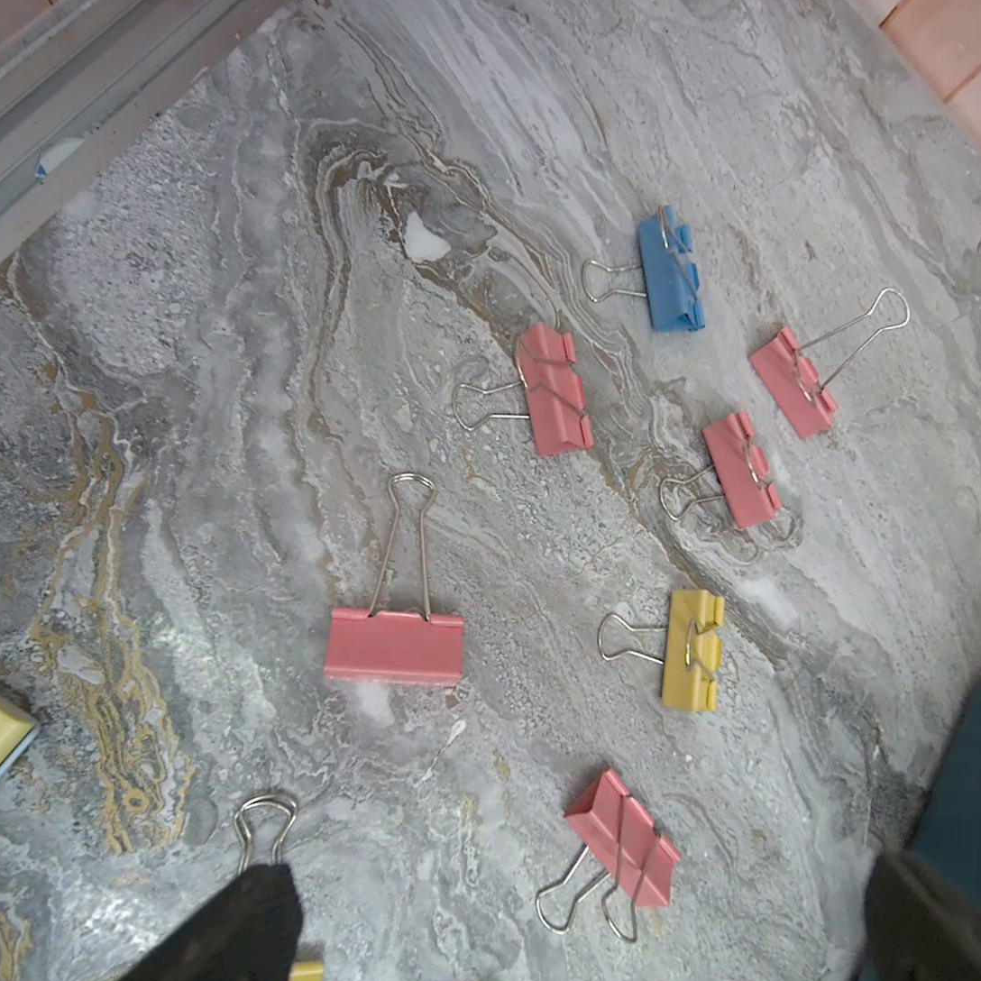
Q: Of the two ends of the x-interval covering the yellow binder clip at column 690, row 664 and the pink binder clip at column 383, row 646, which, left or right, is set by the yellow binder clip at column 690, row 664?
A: Right
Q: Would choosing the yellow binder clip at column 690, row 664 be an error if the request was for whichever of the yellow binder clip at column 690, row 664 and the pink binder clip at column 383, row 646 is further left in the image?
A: Yes
